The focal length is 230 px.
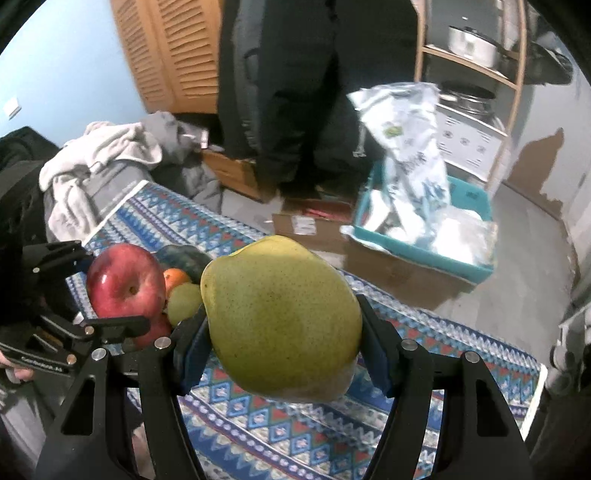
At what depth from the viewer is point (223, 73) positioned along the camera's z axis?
49.4 cm

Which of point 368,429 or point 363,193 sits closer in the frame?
point 368,429

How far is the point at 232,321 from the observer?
0.231 feet

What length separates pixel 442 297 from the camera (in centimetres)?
52.2

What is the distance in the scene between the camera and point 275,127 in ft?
1.602

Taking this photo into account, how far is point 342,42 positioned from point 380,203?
1.259ft

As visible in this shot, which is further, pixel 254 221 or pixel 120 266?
pixel 254 221

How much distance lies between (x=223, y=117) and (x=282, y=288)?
0.685m

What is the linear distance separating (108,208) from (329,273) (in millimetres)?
747

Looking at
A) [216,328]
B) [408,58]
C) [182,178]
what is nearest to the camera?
[216,328]

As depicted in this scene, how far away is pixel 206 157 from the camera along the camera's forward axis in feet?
3.158

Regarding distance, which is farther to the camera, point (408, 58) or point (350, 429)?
point (408, 58)

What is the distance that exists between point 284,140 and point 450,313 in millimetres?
758

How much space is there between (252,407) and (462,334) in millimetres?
339

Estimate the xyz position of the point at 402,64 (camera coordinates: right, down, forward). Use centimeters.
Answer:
(26.8, -42.6, 40.5)

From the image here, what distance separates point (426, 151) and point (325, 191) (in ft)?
1.481

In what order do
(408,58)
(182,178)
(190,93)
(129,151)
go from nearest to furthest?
(408,58), (129,151), (190,93), (182,178)

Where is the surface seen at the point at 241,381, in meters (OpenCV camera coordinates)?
(-0.018, 0.050, 0.070)

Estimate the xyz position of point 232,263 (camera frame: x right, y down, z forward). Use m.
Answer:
(-0.022, 0.008, 0.081)

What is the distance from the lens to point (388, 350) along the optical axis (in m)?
0.066

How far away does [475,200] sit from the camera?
0.503 meters

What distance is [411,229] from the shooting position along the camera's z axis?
18.57 inches

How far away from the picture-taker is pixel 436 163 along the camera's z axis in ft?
1.563
